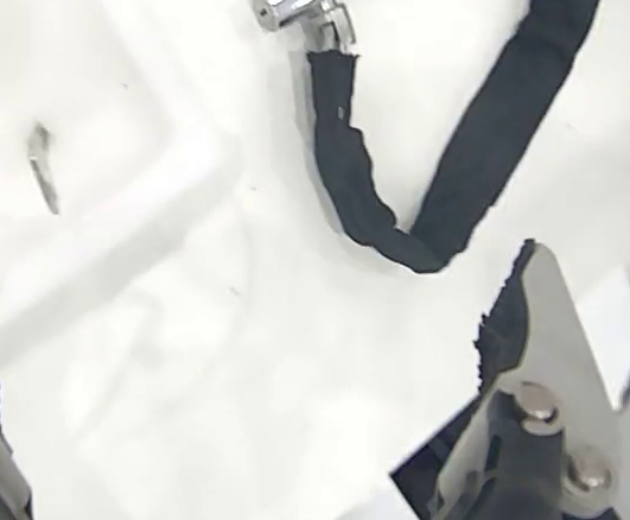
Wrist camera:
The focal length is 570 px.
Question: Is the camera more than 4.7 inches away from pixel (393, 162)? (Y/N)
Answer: Y

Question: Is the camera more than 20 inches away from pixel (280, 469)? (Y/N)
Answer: N

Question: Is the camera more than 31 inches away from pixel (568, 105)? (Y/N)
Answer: N

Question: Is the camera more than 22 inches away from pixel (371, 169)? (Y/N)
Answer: N

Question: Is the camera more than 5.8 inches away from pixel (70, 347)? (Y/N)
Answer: Y

